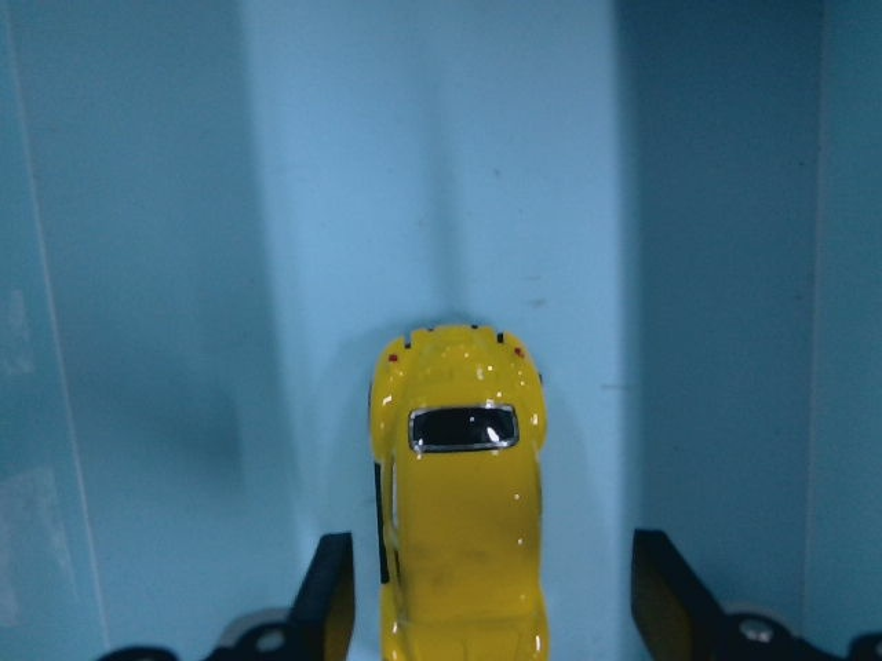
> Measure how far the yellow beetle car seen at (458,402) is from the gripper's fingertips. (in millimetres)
44
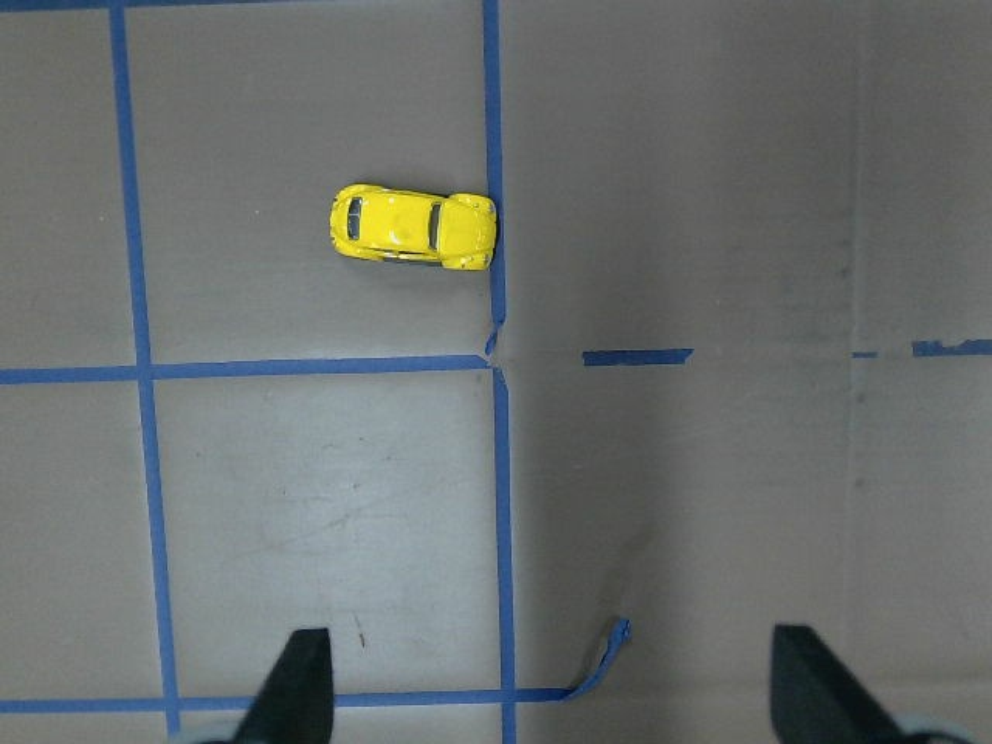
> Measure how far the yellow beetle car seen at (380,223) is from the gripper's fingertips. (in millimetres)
331
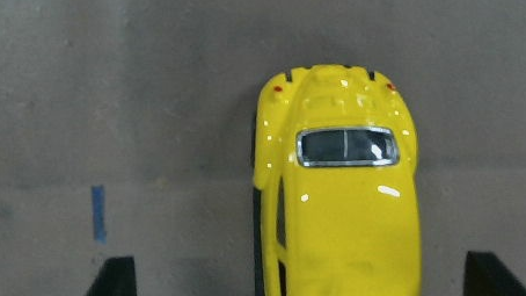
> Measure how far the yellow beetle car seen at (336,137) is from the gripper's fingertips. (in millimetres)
48
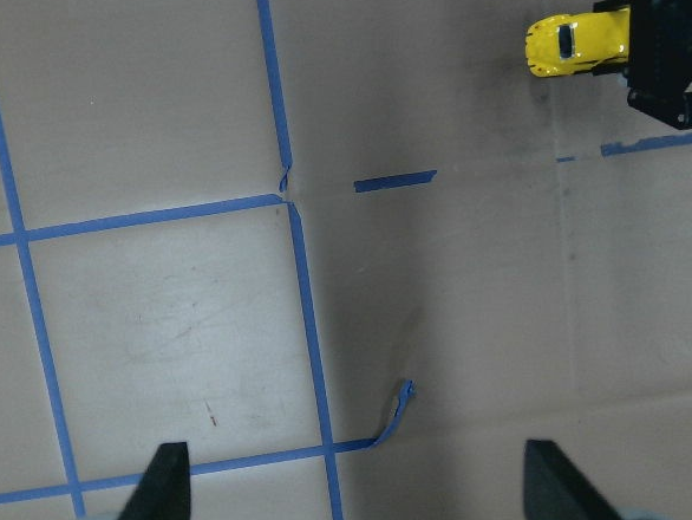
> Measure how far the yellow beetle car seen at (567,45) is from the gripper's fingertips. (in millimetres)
376
